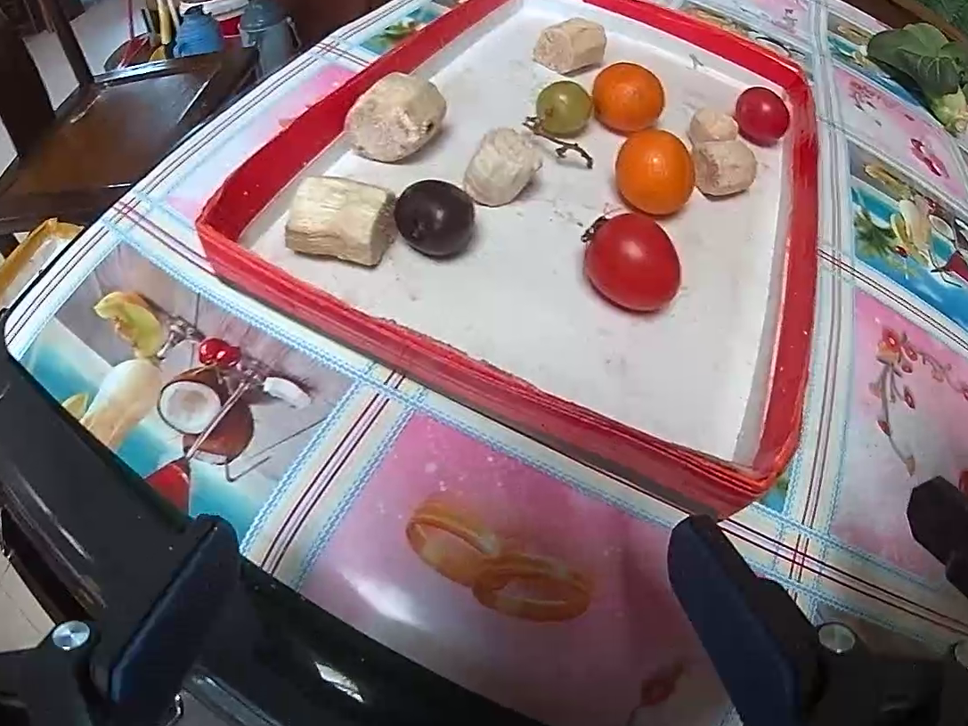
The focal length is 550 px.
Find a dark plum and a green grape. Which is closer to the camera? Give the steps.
Dark plum: at (434, 216), depth ≈ 17.8 cm
Green grape: at (563, 108), depth ≈ 22.2 cm
Compare the depths: 17.8 < 22.2
Closer to the camera: dark plum
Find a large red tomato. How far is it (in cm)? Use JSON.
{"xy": [631, 261], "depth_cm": 16.5}
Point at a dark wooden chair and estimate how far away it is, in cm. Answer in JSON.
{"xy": [15, 108], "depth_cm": 60.5}
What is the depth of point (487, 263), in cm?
19.3
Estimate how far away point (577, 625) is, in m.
0.131
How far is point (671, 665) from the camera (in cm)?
12.4
